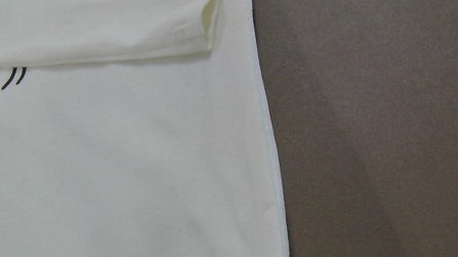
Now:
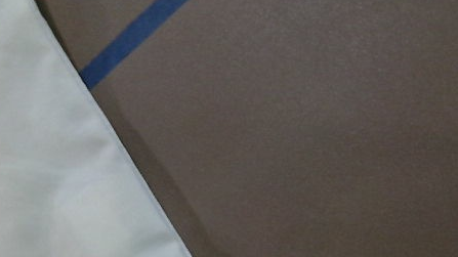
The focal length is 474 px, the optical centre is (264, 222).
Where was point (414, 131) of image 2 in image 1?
out of view
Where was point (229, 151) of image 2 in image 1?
out of view
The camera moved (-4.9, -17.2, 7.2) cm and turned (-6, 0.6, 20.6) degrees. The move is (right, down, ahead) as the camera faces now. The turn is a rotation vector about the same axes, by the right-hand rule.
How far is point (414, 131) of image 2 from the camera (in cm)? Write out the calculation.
Same point in image 1: out of view, so can't triangulate
Depth by eye ≈ 16.6 cm
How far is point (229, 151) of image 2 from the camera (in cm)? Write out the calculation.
Same point in image 1: out of view, so can't triangulate
Depth by eye ≈ 18.5 cm
